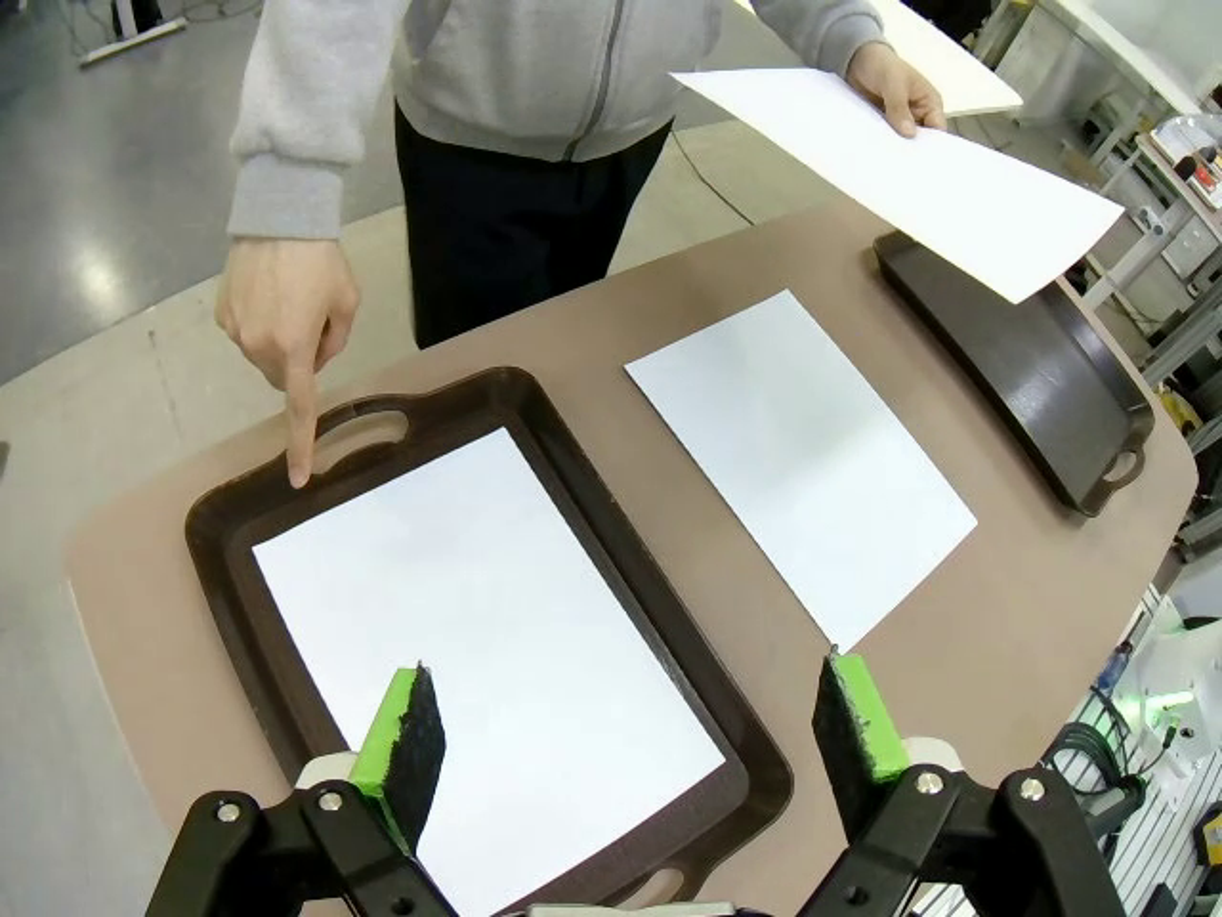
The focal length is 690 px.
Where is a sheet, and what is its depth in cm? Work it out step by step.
Position in the image: (837, 495)
Edge pixels: (712, 326), (909, 589)
Size in the image = √((909 - 712)² + (589 - 326)²) = 329 px
Real size ≈ 29.4 cm
Distance = focal length · real size / size in the image = 690 · 29.4 / 329 = 61.7 cm
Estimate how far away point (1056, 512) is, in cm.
62.5
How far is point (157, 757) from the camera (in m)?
0.368
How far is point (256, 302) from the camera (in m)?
0.370
